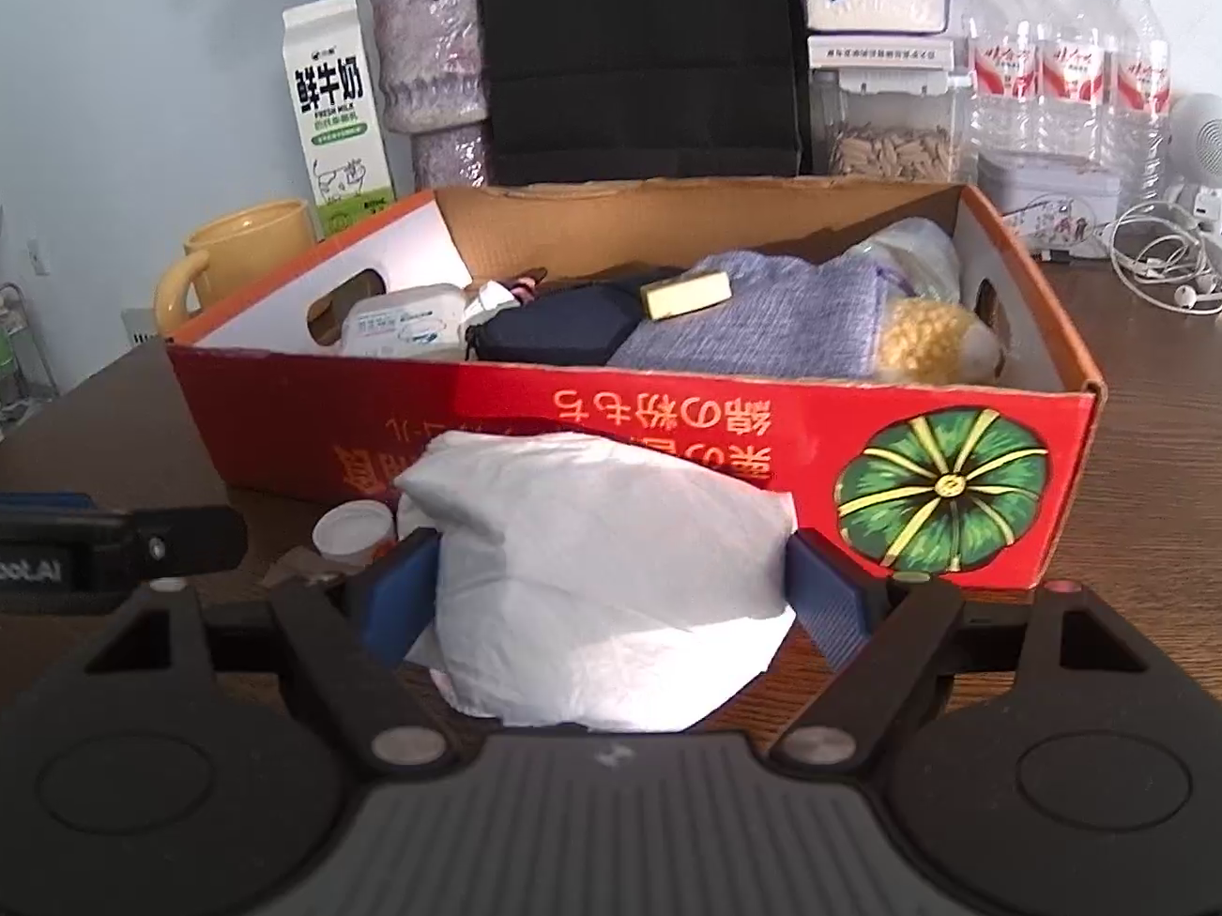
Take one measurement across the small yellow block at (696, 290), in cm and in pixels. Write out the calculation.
Actual size ~ 3.3 cm
Edges: (645, 305), (729, 282)
Size in the image = sqrt((729 - 645)**2 + (305 - 282)**2) = 87 px
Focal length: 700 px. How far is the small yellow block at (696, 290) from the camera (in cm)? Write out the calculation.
Distance from the camera = focal length * actual size / size in the image = 700 * 3.3 / 87 = 26.6 cm
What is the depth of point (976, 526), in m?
0.172
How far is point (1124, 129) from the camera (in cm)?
42.8
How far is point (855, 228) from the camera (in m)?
0.360
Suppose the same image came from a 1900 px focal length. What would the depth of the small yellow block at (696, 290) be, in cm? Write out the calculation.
Distance from the camera = focal length * actual size / size in the image = 1900 * 3.3 / 87 = 72.1 cm
